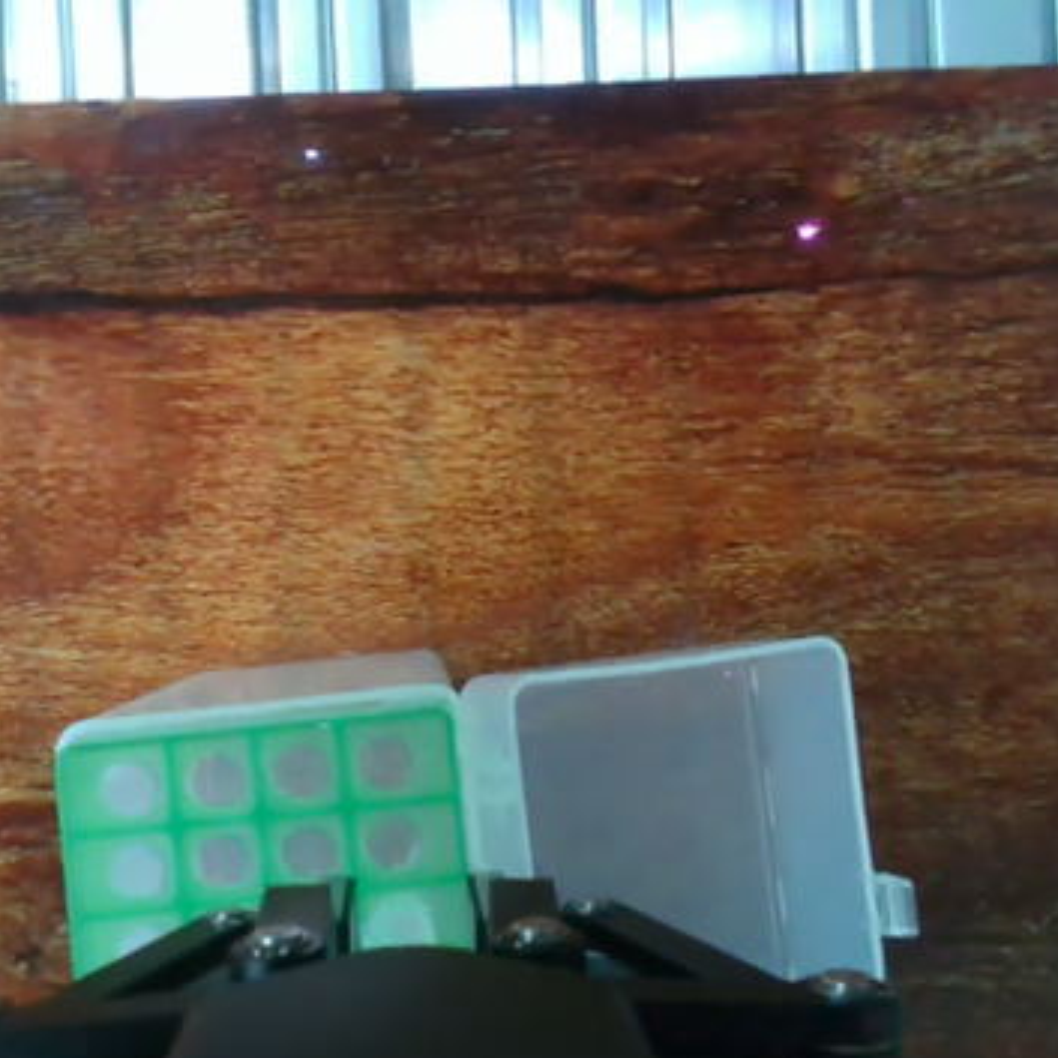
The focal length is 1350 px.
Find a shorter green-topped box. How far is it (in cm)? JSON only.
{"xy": [265, 777], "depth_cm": 28.1}
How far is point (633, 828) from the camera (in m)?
0.380
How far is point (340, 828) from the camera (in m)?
0.280
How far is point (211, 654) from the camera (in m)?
0.416
